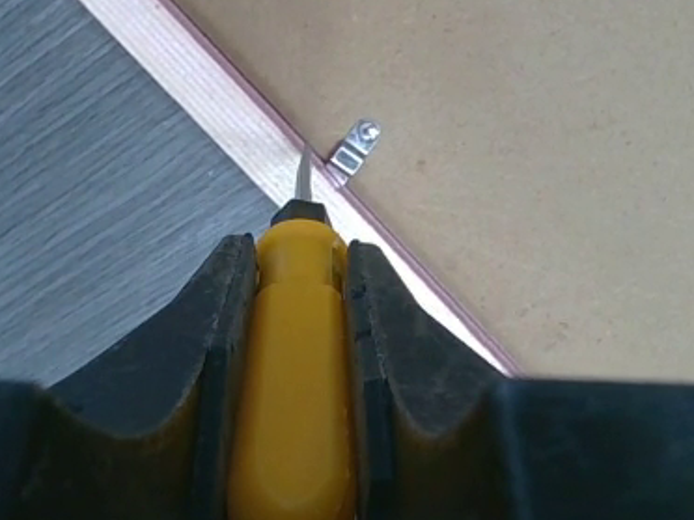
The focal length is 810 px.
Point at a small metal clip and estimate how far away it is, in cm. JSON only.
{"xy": [357, 146], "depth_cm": 22.6}
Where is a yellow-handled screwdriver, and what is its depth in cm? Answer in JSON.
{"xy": [290, 470], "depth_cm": 8.6}
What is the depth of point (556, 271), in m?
0.23
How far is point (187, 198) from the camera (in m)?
0.24
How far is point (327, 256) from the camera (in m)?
0.13
